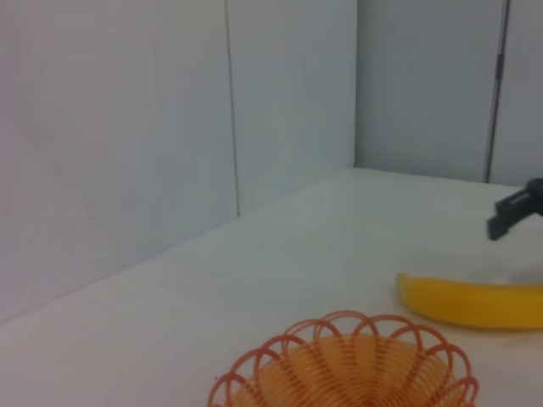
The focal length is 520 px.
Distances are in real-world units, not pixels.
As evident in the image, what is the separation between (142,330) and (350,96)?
704 millimetres

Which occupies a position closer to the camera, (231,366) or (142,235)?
(231,366)

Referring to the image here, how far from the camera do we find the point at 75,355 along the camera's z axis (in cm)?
46.1

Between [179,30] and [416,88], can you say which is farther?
[416,88]

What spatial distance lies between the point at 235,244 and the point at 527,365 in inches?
15.15

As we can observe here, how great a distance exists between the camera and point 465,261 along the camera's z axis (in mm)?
622

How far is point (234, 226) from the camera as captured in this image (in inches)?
30.31

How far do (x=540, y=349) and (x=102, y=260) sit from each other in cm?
45.3

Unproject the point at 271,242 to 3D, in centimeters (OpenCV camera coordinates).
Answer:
(0.7, 5.0, 70.5)

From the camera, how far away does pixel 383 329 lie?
18.89 inches

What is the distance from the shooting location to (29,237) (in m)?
0.519

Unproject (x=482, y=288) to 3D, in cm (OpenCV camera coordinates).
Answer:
(20.0, 7.7, 48.1)

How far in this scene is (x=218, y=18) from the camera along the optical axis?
687 millimetres

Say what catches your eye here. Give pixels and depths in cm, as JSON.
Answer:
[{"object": "basket", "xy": [347, 365], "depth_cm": 38.3}, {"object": "banana", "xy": [474, 301], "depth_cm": 47.2}]

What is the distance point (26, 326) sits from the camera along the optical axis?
20.26 inches

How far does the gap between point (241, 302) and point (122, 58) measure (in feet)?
0.972

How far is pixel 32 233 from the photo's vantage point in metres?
0.521

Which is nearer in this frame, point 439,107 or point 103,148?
point 103,148
